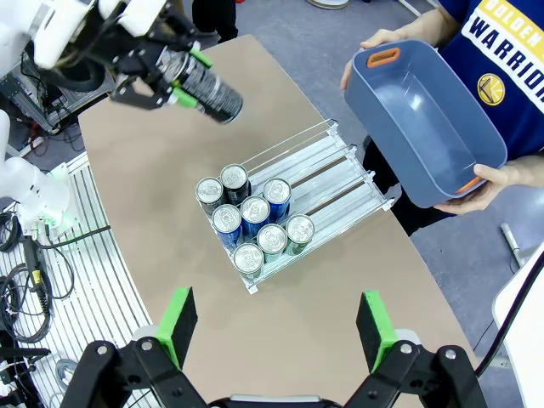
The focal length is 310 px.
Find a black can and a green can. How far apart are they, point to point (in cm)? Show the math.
Black can: at (235, 178), depth ≈ 56.7 cm
Green can: at (299, 229), depth ≈ 52.4 cm
Gap in the image plane ≈ 14.8 cm
Depth gap = 56.7 − 52.4 = 4.3 cm
Distance = √(gap in the image plane² + depth gap²) = √(14.8² + 4.3²) = 15.4 cm
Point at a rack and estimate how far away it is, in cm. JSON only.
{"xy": [335, 191], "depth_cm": 69.4}
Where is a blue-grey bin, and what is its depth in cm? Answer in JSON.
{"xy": [431, 131], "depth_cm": 52.2}
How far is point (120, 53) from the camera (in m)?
0.260
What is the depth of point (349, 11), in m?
2.138
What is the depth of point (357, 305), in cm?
62.0
